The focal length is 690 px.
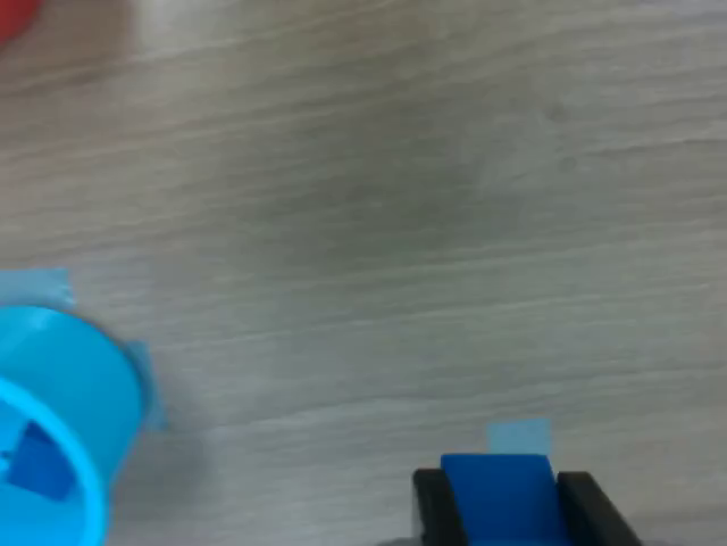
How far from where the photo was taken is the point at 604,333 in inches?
11.58

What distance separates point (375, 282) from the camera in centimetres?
28.7

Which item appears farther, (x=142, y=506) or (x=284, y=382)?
(x=142, y=506)

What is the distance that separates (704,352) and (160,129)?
241 mm

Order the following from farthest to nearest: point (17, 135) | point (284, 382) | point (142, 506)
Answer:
point (142, 506)
point (284, 382)
point (17, 135)

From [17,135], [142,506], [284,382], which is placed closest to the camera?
[17,135]

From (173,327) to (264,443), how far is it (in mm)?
67

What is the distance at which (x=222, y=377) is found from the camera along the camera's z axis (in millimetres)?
302

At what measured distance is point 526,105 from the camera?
0.26 metres

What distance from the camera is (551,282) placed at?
0.29 metres

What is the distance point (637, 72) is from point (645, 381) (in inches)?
5.11

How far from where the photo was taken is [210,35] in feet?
0.84

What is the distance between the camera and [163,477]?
0.32 meters

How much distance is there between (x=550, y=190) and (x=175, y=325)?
0.16 m

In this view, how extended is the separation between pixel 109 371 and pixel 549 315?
180mm

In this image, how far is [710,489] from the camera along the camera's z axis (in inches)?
12.58

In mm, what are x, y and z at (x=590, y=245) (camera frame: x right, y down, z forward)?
(92, -12, 281)

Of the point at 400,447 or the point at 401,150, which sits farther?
the point at 400,447

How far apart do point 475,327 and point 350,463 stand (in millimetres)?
86

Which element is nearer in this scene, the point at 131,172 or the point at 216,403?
the point at 131,172

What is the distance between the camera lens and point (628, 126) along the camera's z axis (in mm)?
266

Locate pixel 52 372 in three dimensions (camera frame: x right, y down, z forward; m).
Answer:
(-0.107, 0.034, 0.243)

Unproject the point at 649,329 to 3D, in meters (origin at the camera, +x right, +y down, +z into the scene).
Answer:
(0.120, 0.023, 0.293)
